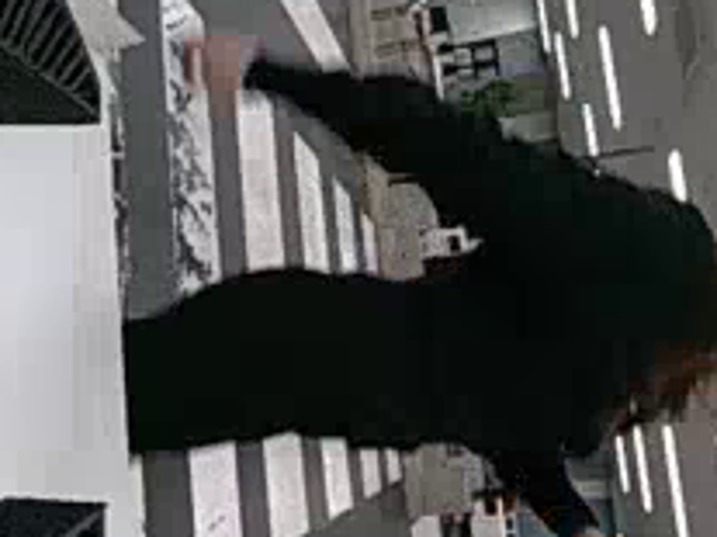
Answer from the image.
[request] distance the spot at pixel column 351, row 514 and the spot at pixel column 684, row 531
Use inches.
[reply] 201.7 in
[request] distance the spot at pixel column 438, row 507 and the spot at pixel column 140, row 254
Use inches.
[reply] 189.5 in
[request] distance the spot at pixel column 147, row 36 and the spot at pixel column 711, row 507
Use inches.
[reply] 250.7 in
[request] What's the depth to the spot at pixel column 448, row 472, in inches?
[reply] 264.6 in
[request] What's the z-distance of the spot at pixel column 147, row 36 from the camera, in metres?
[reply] 2.720 m
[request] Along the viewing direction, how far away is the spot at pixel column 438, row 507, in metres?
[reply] 6.496 m
